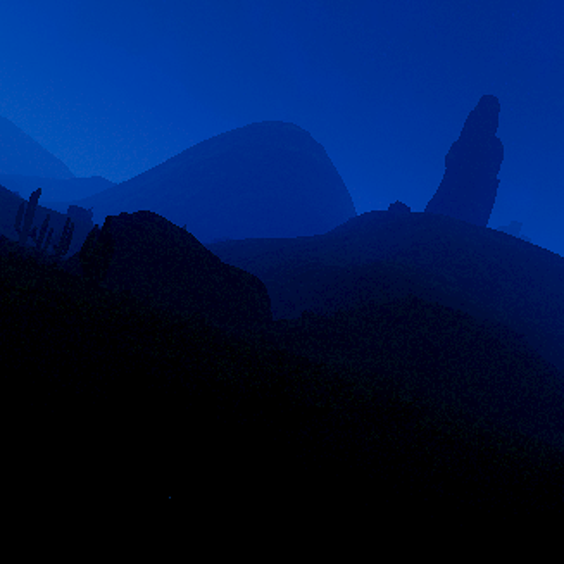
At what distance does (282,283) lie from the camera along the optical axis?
191ft

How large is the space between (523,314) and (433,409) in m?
41.8

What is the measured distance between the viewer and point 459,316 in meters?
40.9

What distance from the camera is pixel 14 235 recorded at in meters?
68.4

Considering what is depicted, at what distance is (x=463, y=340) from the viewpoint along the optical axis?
36.5 m

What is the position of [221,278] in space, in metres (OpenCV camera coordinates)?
(-3.32, -0.11, 32.97)

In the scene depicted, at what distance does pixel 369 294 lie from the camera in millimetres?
44941

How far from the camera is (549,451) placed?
2100 cm

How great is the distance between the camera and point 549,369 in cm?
4151

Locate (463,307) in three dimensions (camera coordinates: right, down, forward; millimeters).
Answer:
(17018, 2261, 50451)

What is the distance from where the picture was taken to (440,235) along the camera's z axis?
7647 centimetres

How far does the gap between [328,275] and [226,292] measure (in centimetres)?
2516

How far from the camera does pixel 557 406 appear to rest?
109 ft

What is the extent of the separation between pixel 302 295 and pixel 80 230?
1332 inches

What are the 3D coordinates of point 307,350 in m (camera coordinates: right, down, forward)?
(1.42, 3.62, 29.12)
